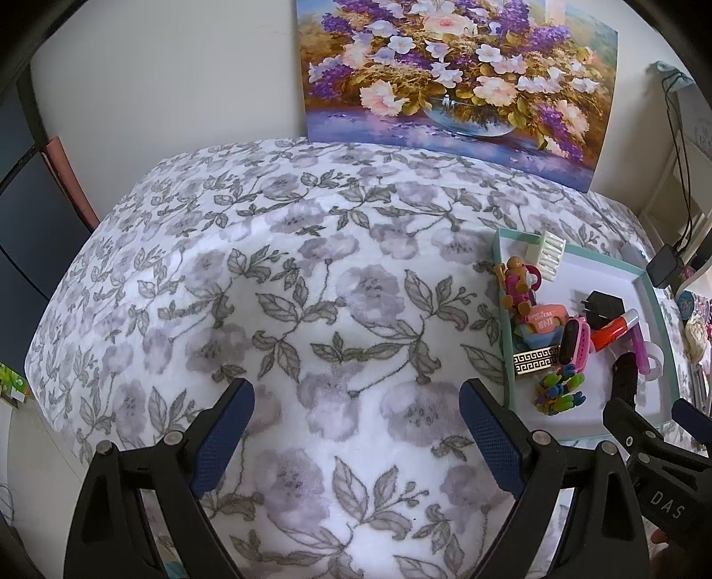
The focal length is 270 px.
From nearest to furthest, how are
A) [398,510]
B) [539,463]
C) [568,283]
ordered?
[539,463]
[398,510]
[568,283]

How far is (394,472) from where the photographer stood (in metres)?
0.185

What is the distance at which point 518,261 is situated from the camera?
9.40 inches

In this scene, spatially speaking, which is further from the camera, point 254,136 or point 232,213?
point 254,136

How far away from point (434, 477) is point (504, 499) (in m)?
0.070

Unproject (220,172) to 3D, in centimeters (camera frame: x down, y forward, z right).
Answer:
(-26.9, 45.4, -26.9)

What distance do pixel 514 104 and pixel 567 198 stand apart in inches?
7.72

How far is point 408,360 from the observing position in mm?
236

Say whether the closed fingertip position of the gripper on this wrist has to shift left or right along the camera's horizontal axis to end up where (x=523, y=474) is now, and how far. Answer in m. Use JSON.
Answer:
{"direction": "right", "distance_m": 0.050}

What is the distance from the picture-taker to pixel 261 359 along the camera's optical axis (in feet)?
0.798

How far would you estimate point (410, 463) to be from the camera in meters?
0.188

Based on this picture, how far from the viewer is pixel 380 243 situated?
1.025ft

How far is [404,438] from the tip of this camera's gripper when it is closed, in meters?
0.108

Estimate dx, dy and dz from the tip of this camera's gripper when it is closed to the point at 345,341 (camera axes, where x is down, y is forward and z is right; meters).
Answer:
(-0.002, 0.119, -0.009)

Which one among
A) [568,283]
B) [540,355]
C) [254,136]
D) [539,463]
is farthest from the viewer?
[254,136]

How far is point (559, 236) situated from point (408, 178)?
0.248 meters

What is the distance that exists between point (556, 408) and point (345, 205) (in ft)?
1.111

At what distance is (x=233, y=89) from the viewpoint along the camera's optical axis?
435 millimetres

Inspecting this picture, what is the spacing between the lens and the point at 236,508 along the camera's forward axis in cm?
16.8

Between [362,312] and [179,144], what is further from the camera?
[179,144]

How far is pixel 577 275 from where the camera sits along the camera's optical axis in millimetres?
270

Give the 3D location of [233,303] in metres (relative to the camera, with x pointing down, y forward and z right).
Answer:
(-0.003, 0.279, -0.133)

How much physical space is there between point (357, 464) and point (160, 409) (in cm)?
20.4

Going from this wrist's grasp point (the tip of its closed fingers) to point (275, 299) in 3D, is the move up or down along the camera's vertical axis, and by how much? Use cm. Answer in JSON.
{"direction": "up", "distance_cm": 4.2}

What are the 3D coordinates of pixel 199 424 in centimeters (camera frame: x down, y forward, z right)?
(4.0, 7.5, -5.3)

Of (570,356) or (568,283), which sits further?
(568,283)

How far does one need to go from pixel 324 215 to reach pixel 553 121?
0.453m
